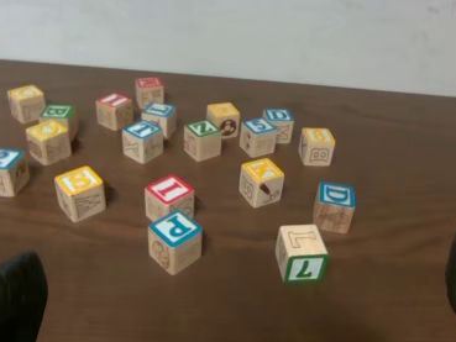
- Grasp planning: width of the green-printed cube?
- 4.0 cm
